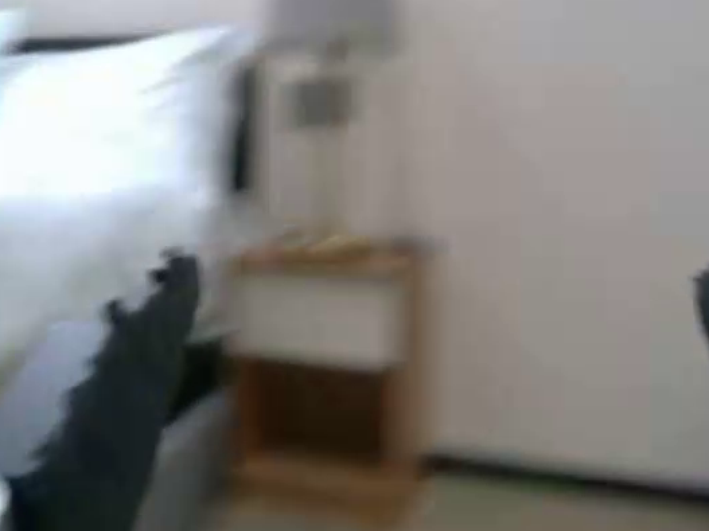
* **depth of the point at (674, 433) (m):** 1.5
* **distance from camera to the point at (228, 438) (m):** 1.5
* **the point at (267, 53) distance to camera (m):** 1.8
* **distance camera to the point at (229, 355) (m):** 1.5
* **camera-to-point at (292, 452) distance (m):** 1.6
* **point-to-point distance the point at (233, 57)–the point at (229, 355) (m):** 0.6
